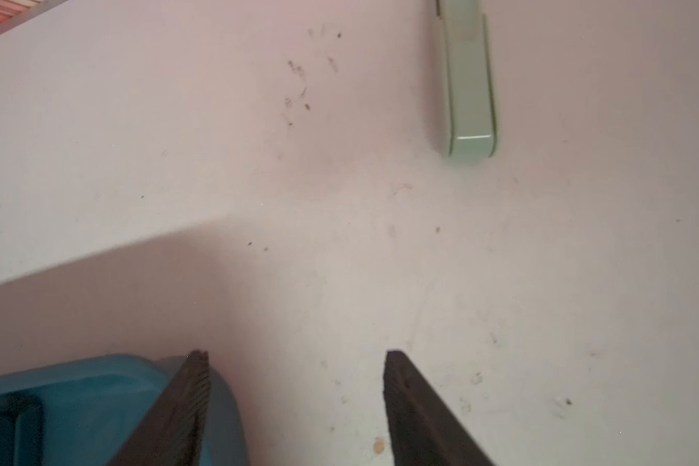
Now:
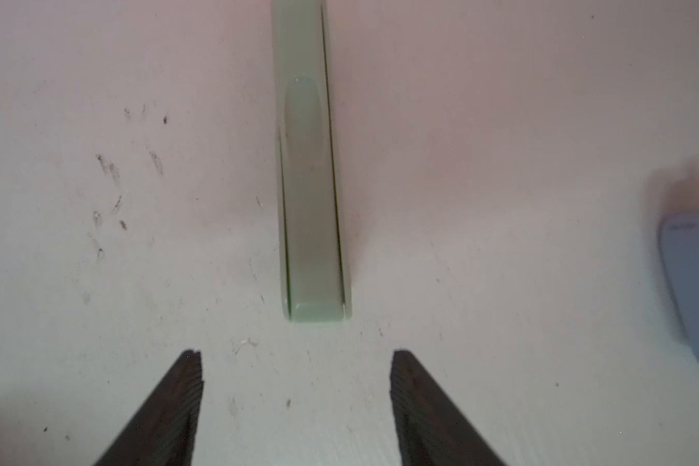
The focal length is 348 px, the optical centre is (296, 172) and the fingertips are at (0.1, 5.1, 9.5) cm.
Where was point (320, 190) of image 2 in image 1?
[478, 58]
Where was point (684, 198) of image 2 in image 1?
out of view
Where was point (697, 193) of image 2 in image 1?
out of view
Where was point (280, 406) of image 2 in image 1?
[430, 232]
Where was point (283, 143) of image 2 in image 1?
[447, 24]
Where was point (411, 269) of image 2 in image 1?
[543, 134]
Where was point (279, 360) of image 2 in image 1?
[429, 199]
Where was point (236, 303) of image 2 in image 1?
[395, 159]
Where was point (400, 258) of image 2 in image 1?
[532, 126]
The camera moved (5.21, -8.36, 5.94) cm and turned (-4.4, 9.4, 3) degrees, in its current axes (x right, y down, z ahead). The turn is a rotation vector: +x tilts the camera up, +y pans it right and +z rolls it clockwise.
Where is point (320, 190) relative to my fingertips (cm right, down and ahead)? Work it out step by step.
In image 1: (478, 58)
Lens distortion: small
Without the rotation = (478, 58) rotated by (4.4, -9.4, -3) degrees = (408, 29)
Parallax in y = 29 - 190 = -161 px
Pixels from centre = 29 - 172 = -143 px
Depth = (focal length * move down - pixels from centre * move ahead) / parallax = (348 * (-8.36) - (-143) * 5.94) / (-161) = (-2909.28 - (-849.42)) / (-161) = -2059.86 / (-161) = 12.8 cm
Right of the camera = (x - centre x) * depth / focal length = (320 - 296) * 12.8 / 348 = 0.9 cm
Down from the camera = (y - centre y) * depth / focal length = (190 - 172) * 12.8 / 348 = 0.7 cm
From the fingertips = (right, down, depth) - fingertips = (0.9, 0.7, 12.8) - (0.1, 5.1, 9.5) = (0.8, -4.4, 3.3) cm
Between the fingers? no
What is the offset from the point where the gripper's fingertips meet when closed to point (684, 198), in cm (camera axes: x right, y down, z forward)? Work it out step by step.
In image 1: out of view, so can't triangulate
Estimated depth ≈ 15.0 cm
Right of the camera = (x - centre x) * depth / focal length = (684 - 296) * 15.0 / 348 = 16.7 cm
Down from the camera = (y - centre y) * depth / focal length = (198 - 172) * 15.0 / 348 = 1.1 cm
From the fingertips = (right, down, depth) - fingertips = (16.7, 1.1, 15.0) - (0.1, 5.1, 9.5) = (16.6, -4.0, 5.5) cm
Between the fingers? no
